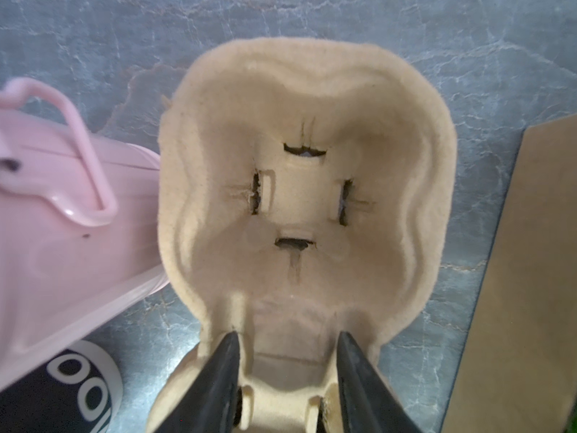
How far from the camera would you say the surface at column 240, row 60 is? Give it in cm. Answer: Maybe 8.2 cm.
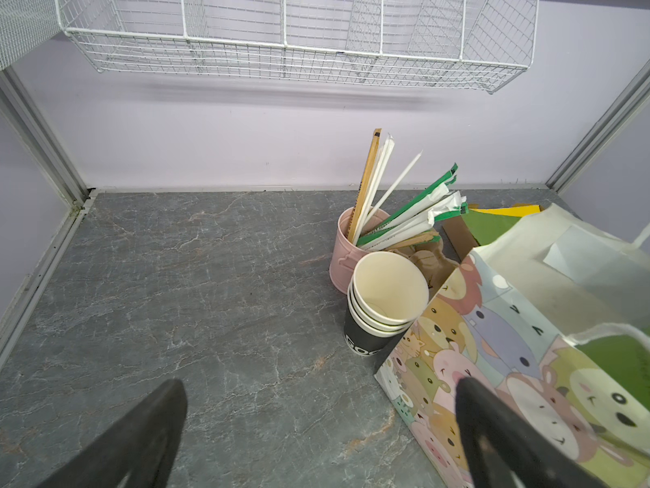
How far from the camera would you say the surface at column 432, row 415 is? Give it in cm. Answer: Maybe 29.9 cm.
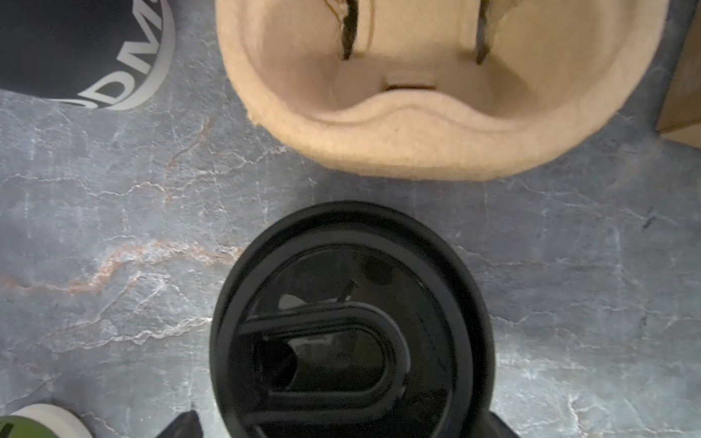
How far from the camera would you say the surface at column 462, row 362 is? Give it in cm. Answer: Maybe 9.1 cm.
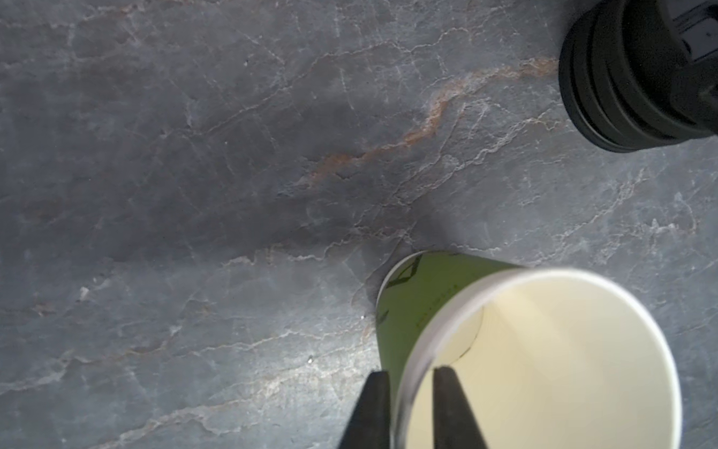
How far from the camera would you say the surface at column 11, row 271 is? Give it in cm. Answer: Maybe 19.2 cm.
